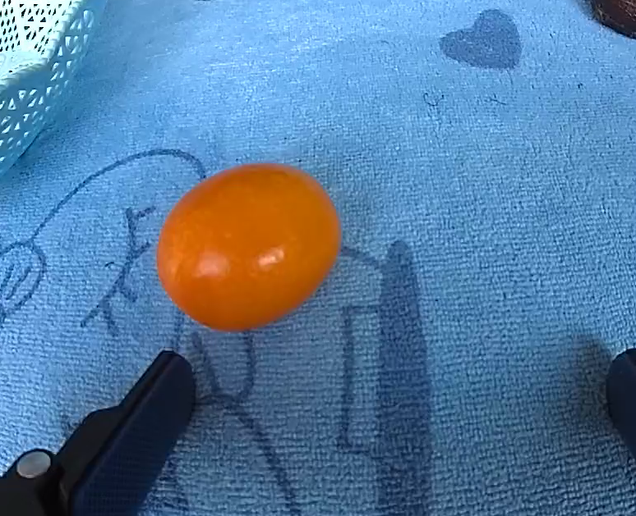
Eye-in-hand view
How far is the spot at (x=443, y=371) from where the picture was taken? 4.3 inches, roughly.
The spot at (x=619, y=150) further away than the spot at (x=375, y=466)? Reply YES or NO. YES.
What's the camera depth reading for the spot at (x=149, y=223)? It's about 5.7 inches away.
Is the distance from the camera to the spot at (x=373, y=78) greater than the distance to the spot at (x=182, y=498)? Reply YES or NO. YES.
